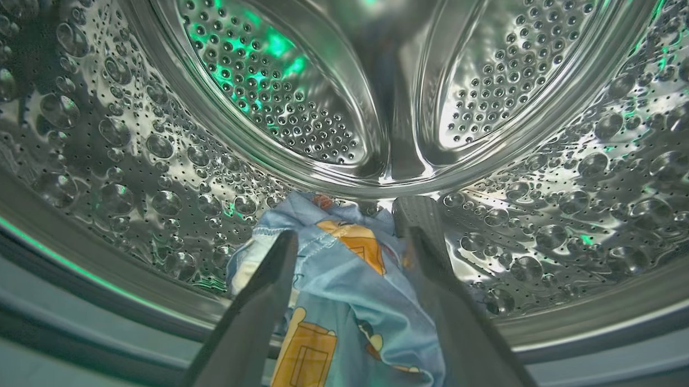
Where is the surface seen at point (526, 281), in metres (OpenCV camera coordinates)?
(0.153, 0.074, 0.225)

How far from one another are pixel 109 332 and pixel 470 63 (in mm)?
356

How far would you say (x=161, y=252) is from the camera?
21.7 centimetres

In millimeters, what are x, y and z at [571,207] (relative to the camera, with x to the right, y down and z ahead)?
(198, 12, 233)

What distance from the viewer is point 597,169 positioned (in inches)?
9.03

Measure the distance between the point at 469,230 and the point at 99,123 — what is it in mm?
350

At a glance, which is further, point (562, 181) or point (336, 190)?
point (336, 190)

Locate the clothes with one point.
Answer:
(346,303)

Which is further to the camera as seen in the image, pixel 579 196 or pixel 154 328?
pixel 579 196

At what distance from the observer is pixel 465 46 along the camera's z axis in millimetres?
274

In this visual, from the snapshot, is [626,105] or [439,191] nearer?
[626,105]

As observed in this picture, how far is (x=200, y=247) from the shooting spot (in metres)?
0.240

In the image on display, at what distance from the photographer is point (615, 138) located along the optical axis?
0.225 metres

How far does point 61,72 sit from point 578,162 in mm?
430

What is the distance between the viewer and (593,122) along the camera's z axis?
0.241m

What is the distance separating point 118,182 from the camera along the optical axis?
21.7cm

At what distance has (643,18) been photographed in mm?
210

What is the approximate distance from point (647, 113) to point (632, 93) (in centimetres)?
2.1

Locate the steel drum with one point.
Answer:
(346,73)
